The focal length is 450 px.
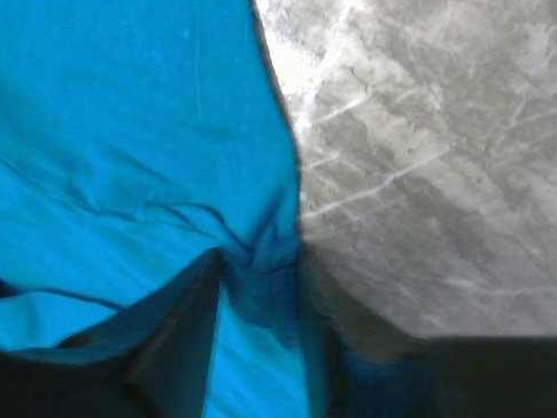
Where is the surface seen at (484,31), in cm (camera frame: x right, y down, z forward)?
(4.7, -4.0, 10.2)

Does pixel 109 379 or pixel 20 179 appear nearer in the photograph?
pixel 109 379

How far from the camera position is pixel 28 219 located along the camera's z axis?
209 mm

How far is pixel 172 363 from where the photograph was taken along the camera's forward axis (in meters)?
0.08

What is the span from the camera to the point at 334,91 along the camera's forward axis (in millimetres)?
122

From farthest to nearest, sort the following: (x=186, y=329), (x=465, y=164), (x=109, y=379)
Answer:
1. (x=465, y=164)
2. (x=186, y=329)
3. (x=109, y=379)

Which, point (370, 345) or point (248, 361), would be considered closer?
point (370, 345)

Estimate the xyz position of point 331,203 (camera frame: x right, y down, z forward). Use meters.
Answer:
(0.016, -0.002, 0.138)

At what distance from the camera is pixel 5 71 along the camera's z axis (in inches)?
6.78

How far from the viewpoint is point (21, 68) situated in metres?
0.17

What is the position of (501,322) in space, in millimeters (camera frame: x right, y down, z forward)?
(65, 33, 132)

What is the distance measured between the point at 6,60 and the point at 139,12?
0.07m

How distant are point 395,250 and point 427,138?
0.04 meters

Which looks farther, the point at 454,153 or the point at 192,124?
the point at 192,124

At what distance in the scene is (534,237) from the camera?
0.12 m

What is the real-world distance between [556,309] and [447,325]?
3.0 centimetres

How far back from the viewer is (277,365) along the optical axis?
184 millimetres

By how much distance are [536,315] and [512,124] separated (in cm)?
5.6

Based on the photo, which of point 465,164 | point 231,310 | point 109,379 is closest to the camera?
point 109,379

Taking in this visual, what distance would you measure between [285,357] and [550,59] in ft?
0.45

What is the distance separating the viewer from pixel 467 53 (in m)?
0.10

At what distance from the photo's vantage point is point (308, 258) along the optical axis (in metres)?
0.14
